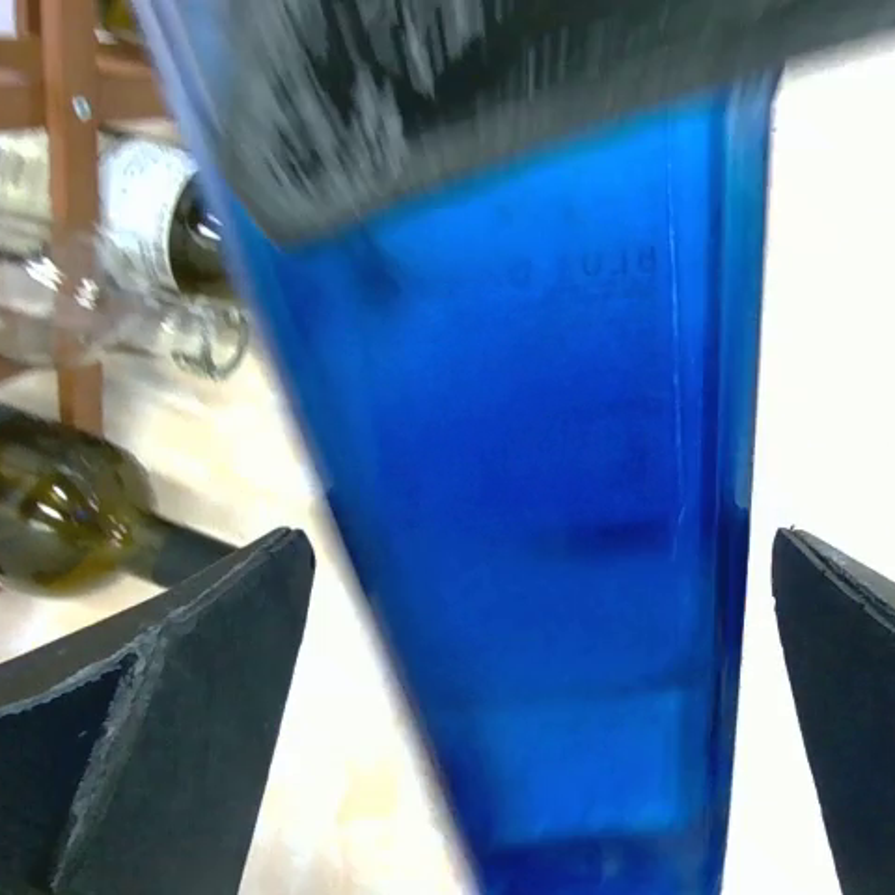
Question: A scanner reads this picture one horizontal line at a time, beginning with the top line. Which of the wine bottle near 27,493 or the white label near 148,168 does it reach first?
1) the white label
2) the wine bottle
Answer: 1)

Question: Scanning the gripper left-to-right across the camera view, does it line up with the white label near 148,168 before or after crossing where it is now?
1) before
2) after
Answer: 1)

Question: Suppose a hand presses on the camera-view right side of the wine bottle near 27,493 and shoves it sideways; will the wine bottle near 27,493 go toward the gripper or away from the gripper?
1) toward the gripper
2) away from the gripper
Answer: 2)

